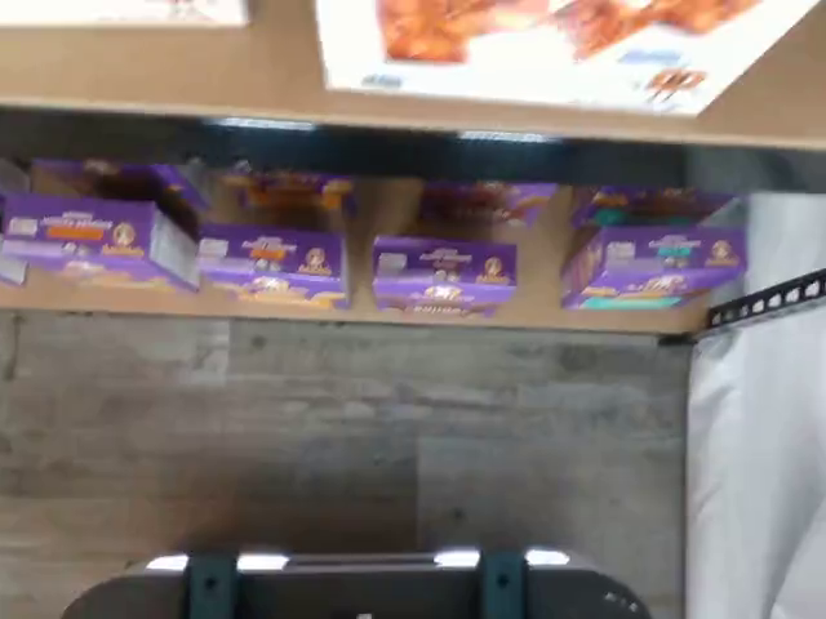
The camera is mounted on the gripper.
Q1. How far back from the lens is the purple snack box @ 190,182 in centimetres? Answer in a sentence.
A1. It's roughly 85.2 cm from the lens.

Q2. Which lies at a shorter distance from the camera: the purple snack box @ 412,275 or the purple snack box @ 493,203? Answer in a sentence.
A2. The purple snack box @ 412,275 is nearer.

